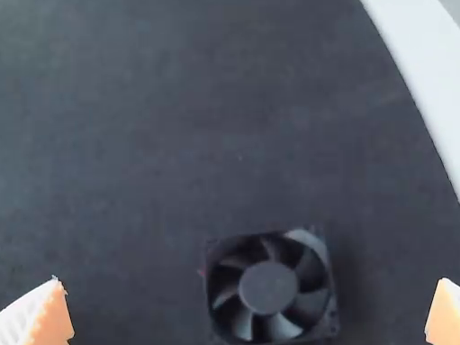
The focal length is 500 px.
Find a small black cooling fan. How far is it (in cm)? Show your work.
Location: (267, 279)
Endpoints: (207, 297), (331, 281)
Apparent span = sqrt((331 - 207)^2 + (297 - 281)^2) = 125 px
Actual span ≈ 9.2 cm
Depth = focal length * actual span / apparent span = 500 * 9.2 / 125 = 36.8 cm
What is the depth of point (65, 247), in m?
0.42
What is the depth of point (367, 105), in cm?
47.8
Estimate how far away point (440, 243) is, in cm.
39.8
